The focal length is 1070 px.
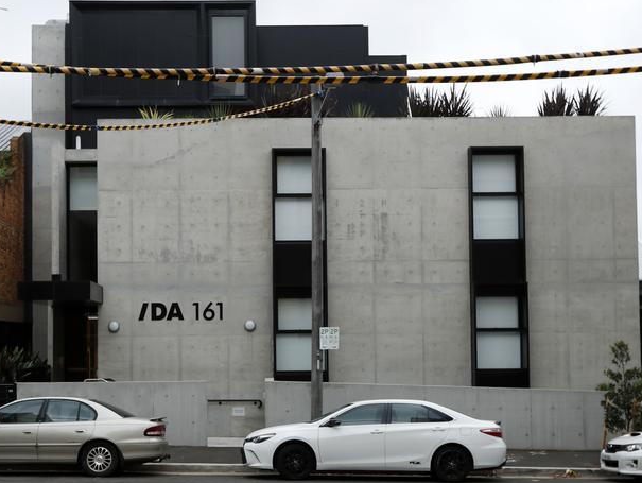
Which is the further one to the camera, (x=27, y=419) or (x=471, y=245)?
(x=471, y=245)

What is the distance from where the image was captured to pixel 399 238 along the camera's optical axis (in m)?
24.9

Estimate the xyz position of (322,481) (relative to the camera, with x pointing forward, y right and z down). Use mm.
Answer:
(17471, 17, 3924)

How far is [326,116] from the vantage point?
27.3 metres

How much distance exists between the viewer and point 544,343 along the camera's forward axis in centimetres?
2471

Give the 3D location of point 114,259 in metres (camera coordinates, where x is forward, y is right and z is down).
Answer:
(24.72, -4.80, 0.42)

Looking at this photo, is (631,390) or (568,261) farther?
(568,261)

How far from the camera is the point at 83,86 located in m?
28.7

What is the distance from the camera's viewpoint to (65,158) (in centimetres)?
2682

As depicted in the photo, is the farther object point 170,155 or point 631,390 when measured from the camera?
point 170,155

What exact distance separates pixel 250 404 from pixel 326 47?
11.3m

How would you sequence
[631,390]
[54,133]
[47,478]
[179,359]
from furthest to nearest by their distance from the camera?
[54,133] > [179,359] > [631,390] > [47,478]

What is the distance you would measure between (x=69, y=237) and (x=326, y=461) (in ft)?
40.4

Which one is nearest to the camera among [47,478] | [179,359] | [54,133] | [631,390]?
[47,478]

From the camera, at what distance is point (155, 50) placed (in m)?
29.3

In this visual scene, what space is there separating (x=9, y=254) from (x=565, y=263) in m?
14.3

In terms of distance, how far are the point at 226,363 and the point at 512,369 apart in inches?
259

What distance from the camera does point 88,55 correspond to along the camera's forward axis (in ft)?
95.2

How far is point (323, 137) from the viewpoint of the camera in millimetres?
25052

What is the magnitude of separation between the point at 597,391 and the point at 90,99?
15.2 meters

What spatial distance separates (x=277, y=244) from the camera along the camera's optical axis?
2479cm

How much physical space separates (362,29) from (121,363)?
40.6ft

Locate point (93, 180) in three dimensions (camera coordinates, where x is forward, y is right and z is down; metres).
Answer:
(27.23, -5.80, -1.55)
